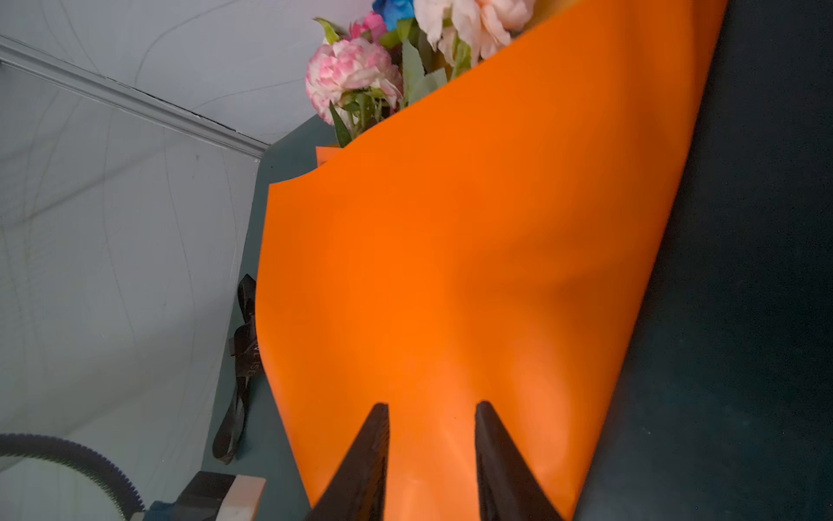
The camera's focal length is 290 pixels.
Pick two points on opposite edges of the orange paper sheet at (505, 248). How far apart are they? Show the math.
Real size ≈ 23.1 cm
Opposite edges: (271, 188), (645, 284)
Apparent size = sqrt((645 - 271)^2 + (284 - 188)^2) = 386 px
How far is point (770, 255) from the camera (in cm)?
11.0
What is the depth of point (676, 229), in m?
0.13
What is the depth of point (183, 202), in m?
0.58
